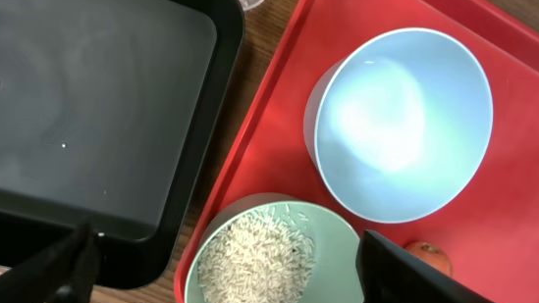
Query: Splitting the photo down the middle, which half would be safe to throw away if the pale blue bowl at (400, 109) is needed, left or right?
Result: left
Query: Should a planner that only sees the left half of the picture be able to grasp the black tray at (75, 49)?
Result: yes
